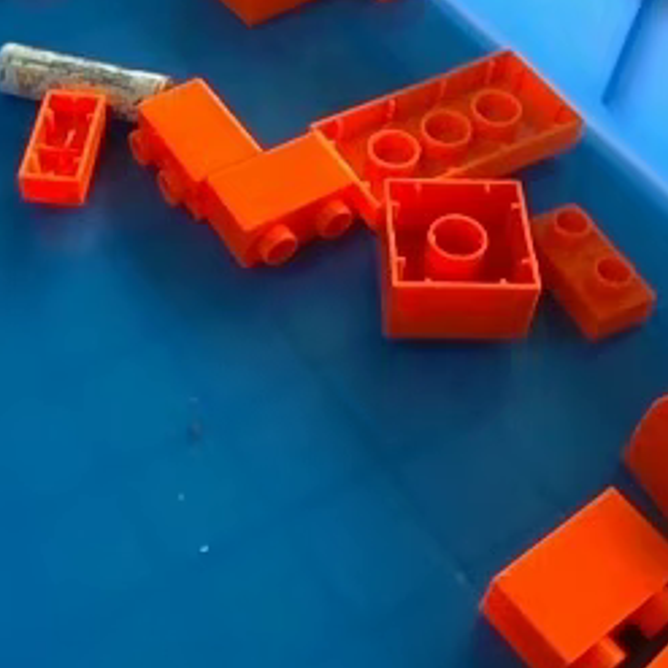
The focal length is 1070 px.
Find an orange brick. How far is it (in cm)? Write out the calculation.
Location: (596, 577)
Edges: (520, 654), (656, 534)
Span in pixels = sqrt((656 - 520)^2 + (654 - 534)^2) = 181 px
Physical span ≈ 3.2 cm
Distance = focal length * physical span / span in pixels = 1070 * 3.2 / 181 = 18.9 cm
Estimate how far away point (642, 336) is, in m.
0.23
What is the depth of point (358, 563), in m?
0.20
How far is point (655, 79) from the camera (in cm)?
25.1
